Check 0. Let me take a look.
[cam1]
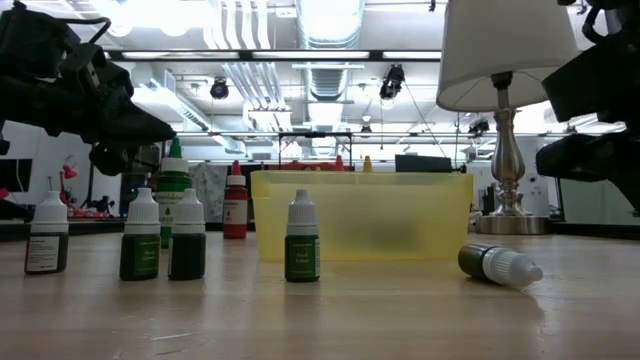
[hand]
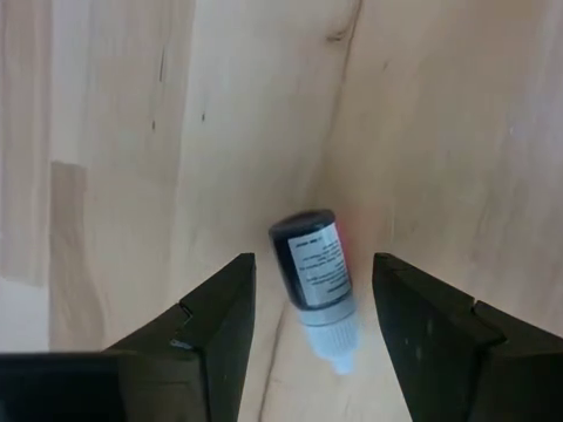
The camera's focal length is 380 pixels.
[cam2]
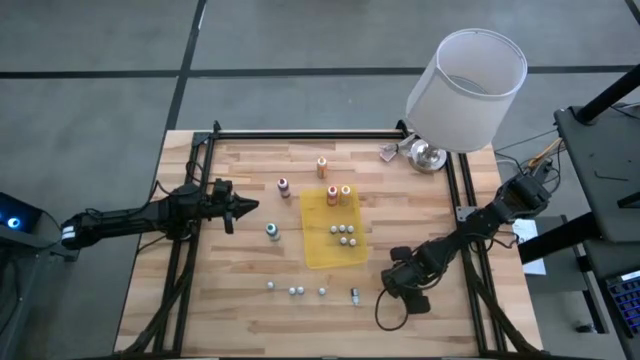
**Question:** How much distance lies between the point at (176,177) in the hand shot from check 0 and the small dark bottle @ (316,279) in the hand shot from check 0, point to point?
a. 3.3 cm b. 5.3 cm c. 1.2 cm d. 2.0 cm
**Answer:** b

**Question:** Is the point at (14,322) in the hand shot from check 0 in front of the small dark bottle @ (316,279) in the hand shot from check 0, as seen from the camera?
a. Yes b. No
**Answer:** b

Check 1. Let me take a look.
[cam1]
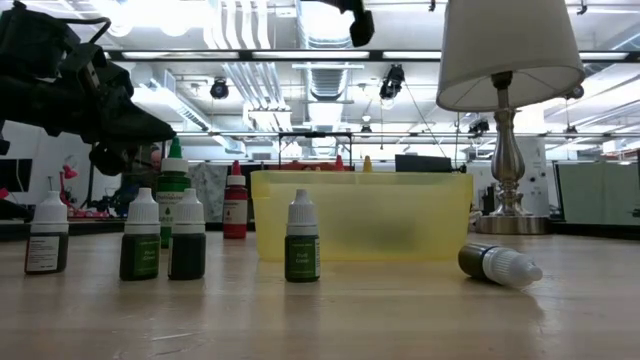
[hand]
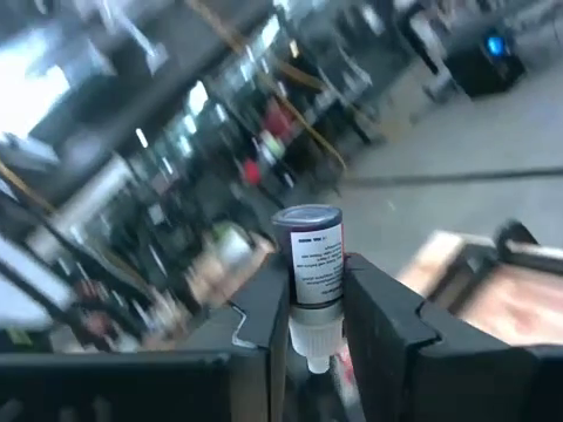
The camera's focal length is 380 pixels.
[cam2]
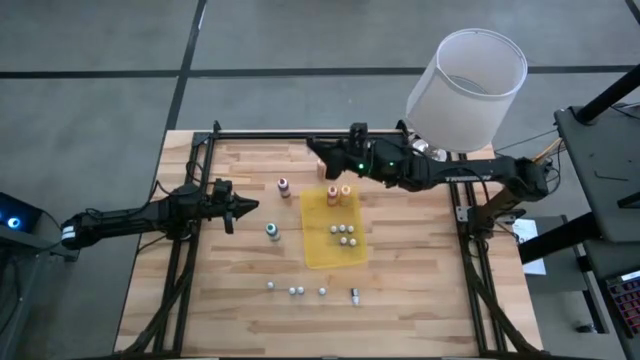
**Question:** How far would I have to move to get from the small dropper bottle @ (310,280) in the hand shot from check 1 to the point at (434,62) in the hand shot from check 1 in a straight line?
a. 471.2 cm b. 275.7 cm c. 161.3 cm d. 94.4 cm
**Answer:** a

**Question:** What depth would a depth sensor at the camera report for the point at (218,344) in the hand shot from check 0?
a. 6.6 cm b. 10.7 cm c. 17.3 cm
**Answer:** a

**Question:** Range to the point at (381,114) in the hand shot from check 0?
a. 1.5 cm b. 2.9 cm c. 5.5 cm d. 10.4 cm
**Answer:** d

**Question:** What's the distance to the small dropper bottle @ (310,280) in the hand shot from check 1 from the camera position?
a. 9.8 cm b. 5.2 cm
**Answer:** a

